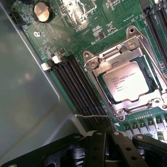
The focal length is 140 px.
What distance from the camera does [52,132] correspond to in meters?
0.165

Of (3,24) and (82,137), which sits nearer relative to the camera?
(82,137)

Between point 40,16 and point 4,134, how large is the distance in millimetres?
129

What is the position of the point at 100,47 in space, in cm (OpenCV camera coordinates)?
(1.9, -4.1, 15.4)

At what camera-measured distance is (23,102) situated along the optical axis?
0.150 metres

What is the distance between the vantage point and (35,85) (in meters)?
0.171

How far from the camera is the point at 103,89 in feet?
0.545

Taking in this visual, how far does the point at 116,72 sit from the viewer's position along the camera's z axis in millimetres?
150

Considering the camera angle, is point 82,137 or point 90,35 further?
point 90,35

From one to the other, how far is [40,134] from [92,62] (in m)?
0.098

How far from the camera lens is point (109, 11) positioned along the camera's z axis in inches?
5.34

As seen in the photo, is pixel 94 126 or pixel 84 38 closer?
pixel 84 38

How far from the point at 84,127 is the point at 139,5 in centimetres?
17.2

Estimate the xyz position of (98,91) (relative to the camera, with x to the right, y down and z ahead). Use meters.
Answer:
(0.019, 0.010, 0.173)

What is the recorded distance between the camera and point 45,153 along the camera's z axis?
0.084m

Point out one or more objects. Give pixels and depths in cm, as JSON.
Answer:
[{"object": "silvery cpu cover", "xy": [135, 49], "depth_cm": 13.5}, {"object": "coin battery", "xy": [42, 11], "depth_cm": 15.7}]

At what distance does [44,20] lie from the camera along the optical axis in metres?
0.160

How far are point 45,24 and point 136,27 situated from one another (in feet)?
0.348
